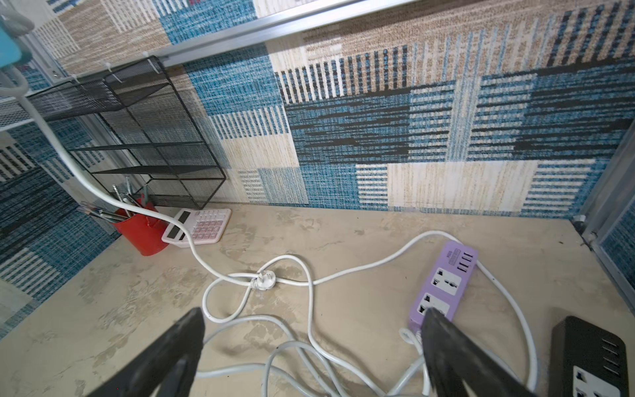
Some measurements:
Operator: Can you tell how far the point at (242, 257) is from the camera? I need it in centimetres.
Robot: 52.0
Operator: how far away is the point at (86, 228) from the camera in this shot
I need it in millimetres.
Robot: 687
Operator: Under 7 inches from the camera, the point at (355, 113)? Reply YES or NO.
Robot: NO
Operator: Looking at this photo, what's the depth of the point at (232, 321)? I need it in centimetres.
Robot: 40.5
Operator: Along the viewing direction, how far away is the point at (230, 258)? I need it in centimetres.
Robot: 52.4
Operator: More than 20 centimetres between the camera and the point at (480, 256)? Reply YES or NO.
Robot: YES
